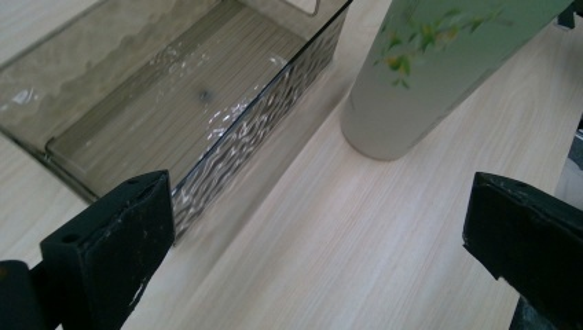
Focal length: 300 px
Prompt: Locate the tray with one point. Answer n/a if you can't see it.
Response: 171,96

Prompt: Is pixel 400,134 nearer to the point the photo was taken from than pixel 94,226?
Response: No.

Prompt: Can you see a bottle?
Response: Yes.

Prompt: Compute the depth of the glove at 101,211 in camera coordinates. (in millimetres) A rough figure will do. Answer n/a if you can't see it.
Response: n/a

